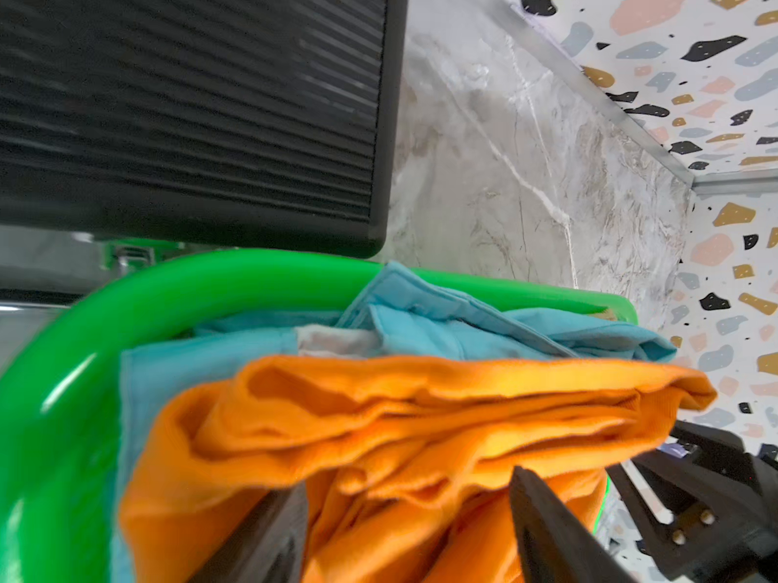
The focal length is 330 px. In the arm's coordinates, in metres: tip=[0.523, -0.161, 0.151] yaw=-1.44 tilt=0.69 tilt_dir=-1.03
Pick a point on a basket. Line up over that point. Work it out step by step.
Basket: at (48, 363)
Spot straight below the gripper: (319, 387)
Gap right in the picture ≈ -0.073 m
Gap up in the picture ≈ 0.041 m
Picture right, in the arm's axes = (cos(yaw), sin(yaw)) = (cos(-1.44), sin(-1.44)) = (0.130, -0.991)
Picture up, in the arm's axes = (-sin(yaw), cos(yaw)) = (0.991, 0.130)
Move = gap right * picture right + gap up * picture up = -0.073 * (0.130, -0.991) + 0.041 * (0.991, 0.130) = (0.031, 0.078) m
Target = tip + move = (0.523, -0.161) + (0.031, 0.078) = (0.554, -0.083) m
Distance to move = sqrt(0.031^2 + 0.078^2) = 0.084 m
Already lined up (within 0.02 m)? 0.084 >= 0.02, so no
